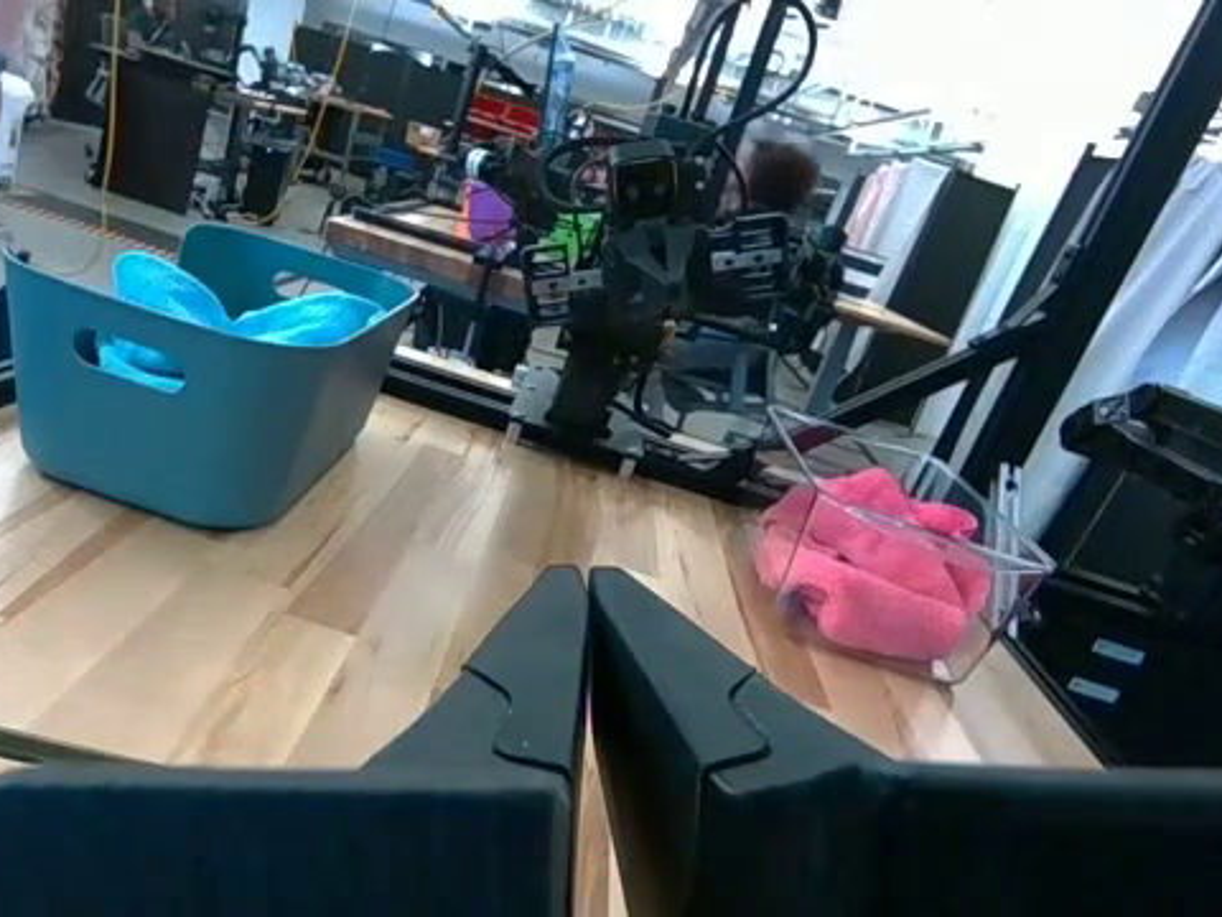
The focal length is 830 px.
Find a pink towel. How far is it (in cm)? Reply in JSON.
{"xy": [887, 587], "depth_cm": 53.6}
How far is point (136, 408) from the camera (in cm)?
42.4
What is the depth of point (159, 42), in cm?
505.8
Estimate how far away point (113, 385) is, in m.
0.42
